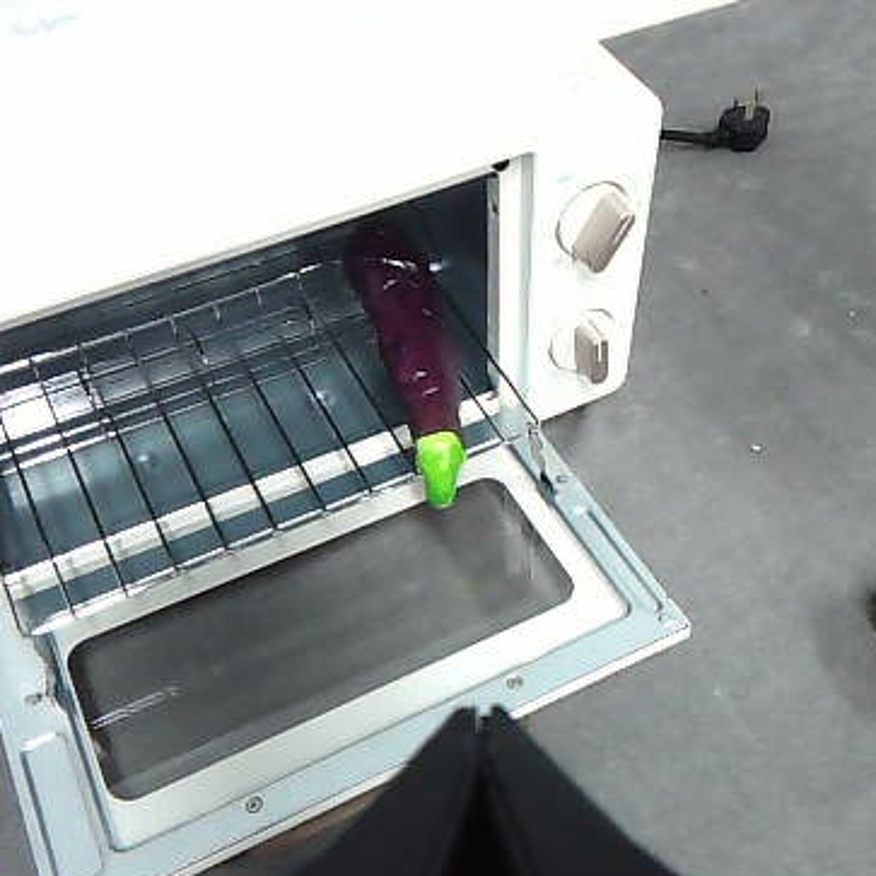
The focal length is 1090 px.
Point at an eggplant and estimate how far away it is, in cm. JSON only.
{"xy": [406, 336], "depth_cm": 51.3}
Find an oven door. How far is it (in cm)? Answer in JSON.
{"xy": [343, 643], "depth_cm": 54.6}
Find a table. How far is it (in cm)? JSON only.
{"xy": [824, 425], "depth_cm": 62.7}
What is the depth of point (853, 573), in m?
0.566
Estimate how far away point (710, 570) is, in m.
0.569
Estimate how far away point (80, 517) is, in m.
0.542
